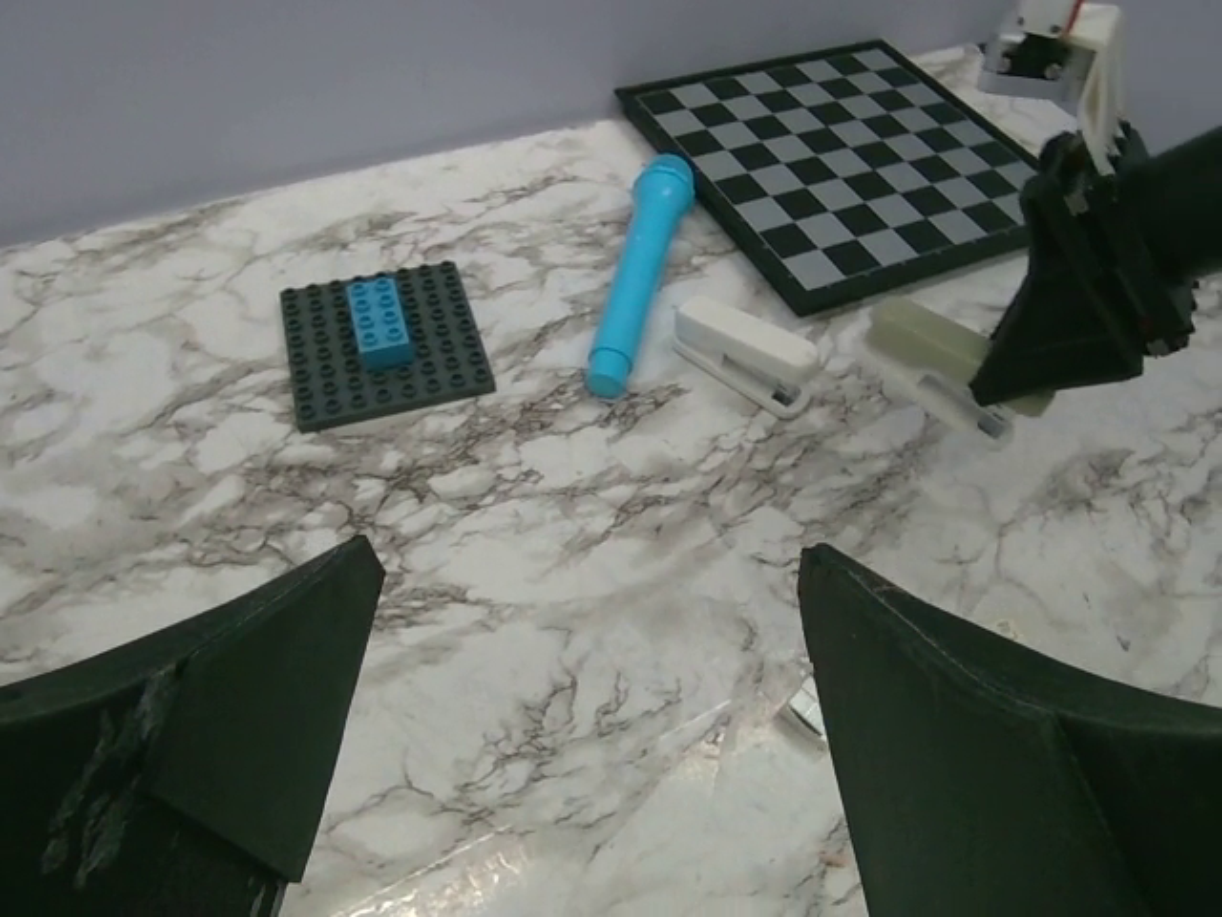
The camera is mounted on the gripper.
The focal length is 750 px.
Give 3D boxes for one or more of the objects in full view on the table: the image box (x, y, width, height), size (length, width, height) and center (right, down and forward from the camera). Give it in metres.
- small white object: [674, 296, 145, 122]; [0.099, 0.027, 0.051]; [0.090, -0.069, 0.503] m
- blue toy microphone: [586, 155, 109, 244]; [0.220, 0.044, 0.045]; [0.018, -0.134, 0.548] m

